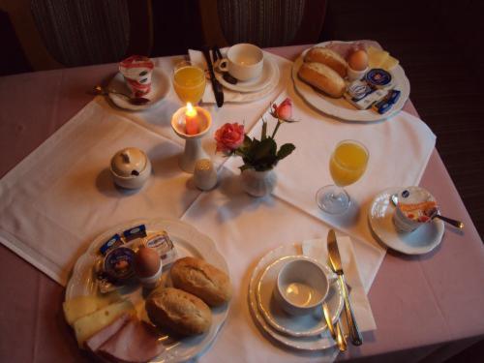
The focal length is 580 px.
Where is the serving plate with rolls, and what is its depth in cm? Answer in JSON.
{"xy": [340, 77], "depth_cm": 125.8}
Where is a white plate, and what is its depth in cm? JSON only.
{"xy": [344, 105], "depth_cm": 125.1}
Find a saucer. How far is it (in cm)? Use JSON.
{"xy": [293, 320], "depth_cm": 95.6}
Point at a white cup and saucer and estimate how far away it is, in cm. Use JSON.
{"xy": [298, 296], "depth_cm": 97.5}
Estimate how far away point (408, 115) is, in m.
1.245
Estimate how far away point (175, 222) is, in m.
1.048
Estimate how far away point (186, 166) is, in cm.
112.7
